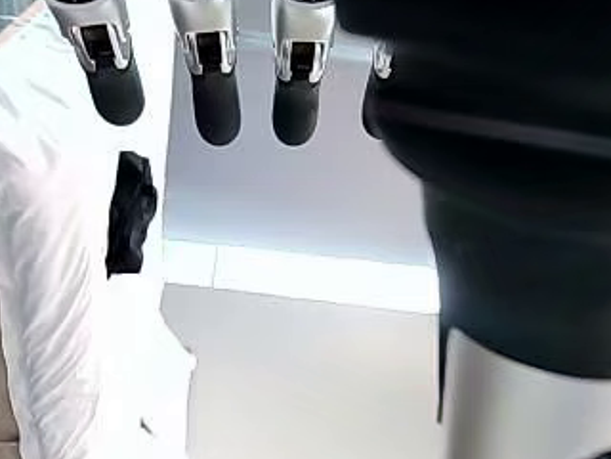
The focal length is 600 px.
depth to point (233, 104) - 19.1 centimetres
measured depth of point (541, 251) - 6.6 centimetres
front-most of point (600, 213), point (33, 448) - point (600, 213)
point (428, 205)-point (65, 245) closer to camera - point (428, 205)
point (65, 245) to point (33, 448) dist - 44.2 centimetres
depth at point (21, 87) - 76.3 centimetres
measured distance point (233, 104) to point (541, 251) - 14.1 centimetres
